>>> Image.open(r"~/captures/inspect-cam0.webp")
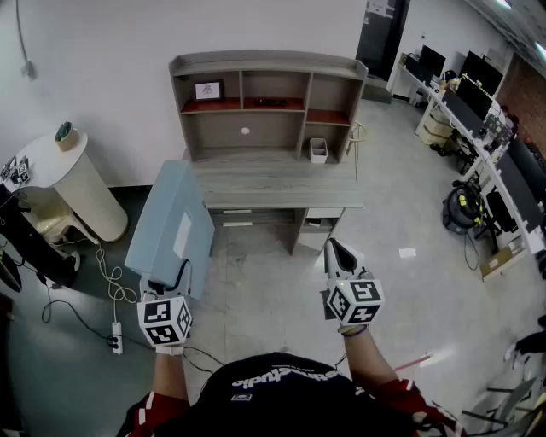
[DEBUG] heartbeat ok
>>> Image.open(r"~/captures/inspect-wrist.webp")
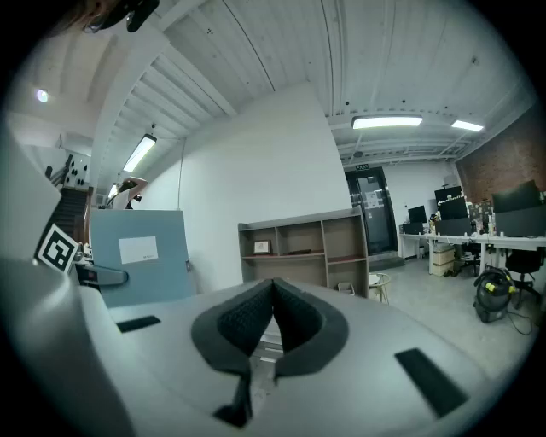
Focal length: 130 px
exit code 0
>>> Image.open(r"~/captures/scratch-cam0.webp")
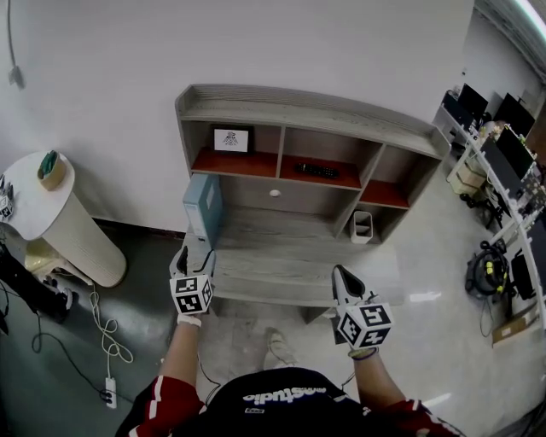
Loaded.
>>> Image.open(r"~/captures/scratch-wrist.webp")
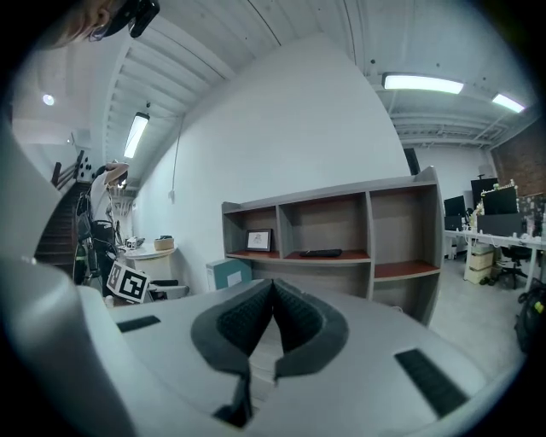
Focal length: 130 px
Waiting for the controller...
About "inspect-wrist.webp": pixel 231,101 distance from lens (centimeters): 123.5
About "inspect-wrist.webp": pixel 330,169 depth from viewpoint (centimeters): 90.5
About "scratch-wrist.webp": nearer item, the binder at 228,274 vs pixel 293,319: pixel 293,319
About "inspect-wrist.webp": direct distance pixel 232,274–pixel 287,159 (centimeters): 114.6
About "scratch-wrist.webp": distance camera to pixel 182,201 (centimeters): 111.3
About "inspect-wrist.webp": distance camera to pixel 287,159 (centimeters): 103.0
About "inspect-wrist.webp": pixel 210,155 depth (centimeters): 136.6
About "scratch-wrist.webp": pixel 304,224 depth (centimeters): 54.7
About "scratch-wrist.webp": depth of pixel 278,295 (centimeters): 9.5
